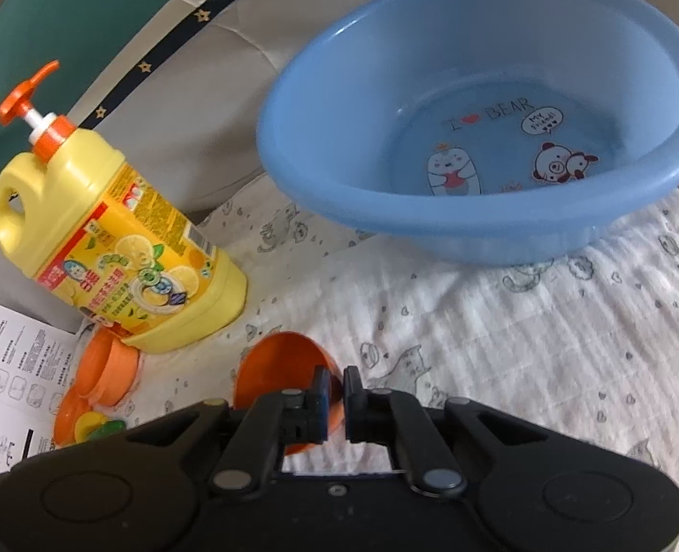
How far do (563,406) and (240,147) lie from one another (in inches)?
13.25

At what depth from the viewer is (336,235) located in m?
0.28

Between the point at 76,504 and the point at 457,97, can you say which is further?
the point at 457,97

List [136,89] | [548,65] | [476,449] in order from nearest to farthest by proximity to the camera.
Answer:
[476,449]
[548,65]
[136,89]

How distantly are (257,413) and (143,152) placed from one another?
362 millimetres

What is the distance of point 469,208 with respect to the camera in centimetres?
10.7

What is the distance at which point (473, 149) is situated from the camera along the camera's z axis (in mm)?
243

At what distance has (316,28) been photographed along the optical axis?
0.27 m

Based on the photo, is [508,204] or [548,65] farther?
[548,65]

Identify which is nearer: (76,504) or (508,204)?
(76,504)

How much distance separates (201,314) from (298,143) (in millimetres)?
157

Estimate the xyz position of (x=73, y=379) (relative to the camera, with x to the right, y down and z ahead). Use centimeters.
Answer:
(-39.6, 15.0, 40.6)

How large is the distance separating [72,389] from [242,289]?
0.32 metres

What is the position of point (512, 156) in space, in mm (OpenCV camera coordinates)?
(123, -86, 224)

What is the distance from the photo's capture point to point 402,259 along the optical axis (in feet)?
0.75

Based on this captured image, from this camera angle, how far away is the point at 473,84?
271 millimetres

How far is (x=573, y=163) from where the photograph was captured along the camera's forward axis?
0.20 metres

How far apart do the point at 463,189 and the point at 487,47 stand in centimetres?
14.3

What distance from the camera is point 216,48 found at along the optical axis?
276 mm

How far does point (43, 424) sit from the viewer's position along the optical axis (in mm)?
402

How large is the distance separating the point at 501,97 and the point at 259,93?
8.59 inches

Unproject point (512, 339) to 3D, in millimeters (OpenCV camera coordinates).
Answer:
(88, 31, 165)

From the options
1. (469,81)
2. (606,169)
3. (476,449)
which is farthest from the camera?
(469,81)
